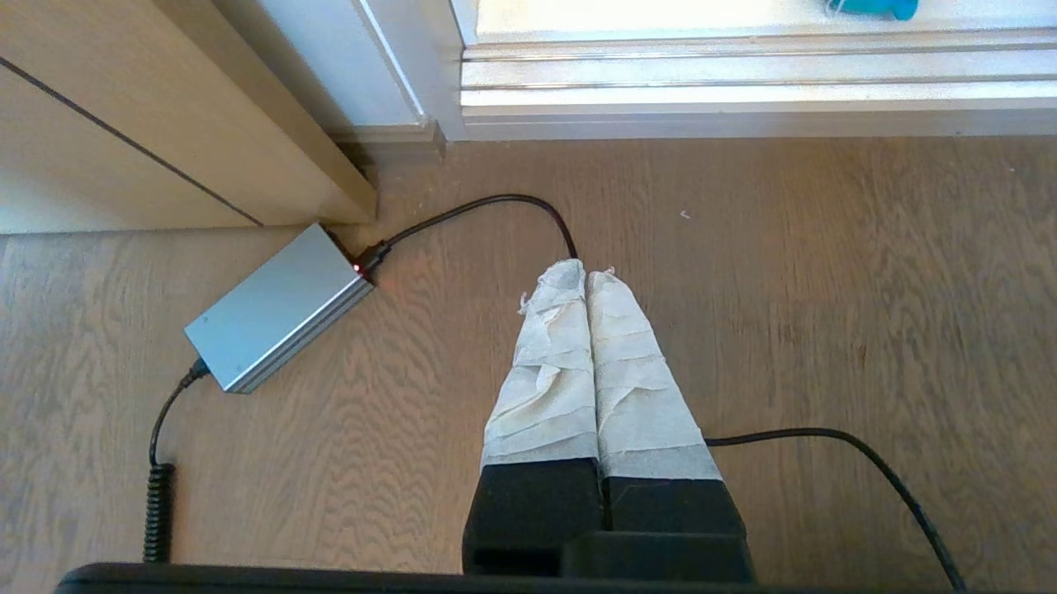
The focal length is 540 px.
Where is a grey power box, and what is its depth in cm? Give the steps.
Position in the image: (306, 287)
Edge pixels: (209, 366), (346, 256)
Size in the image = sqrt((346 - 209)**2 + (366 - 256)**2) = 176 px
Real size ~ 21.7 cm
Depth = focal length * real size / size in the image = 540 * 21.7 / 176 = 66.6 cm
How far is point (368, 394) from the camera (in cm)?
69.8
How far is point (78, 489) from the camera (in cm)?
70.3
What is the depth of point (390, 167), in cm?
76.8
